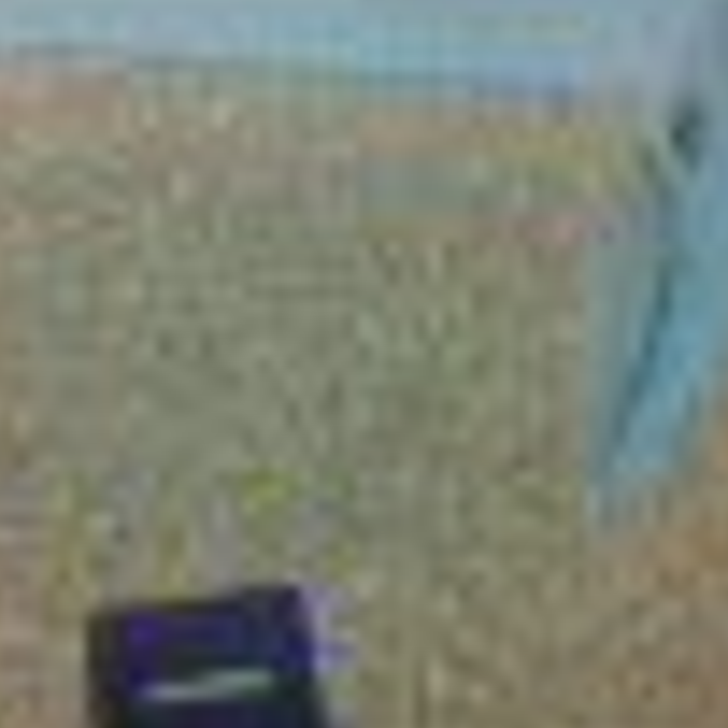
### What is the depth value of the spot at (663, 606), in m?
0.319

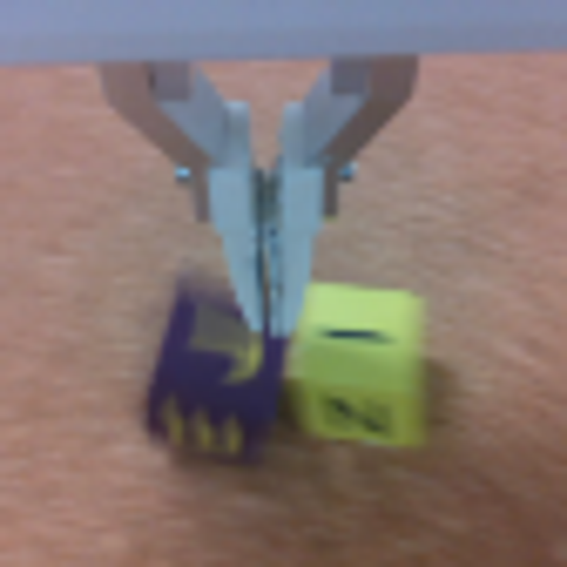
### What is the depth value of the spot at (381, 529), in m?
0.207

